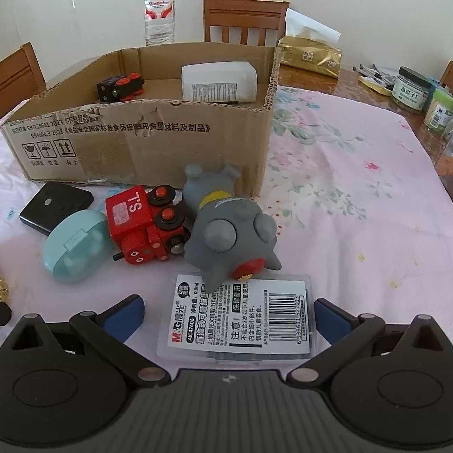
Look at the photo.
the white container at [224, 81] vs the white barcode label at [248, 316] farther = The white container
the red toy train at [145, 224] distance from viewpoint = 153 millimeters
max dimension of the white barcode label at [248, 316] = 77 millimeters
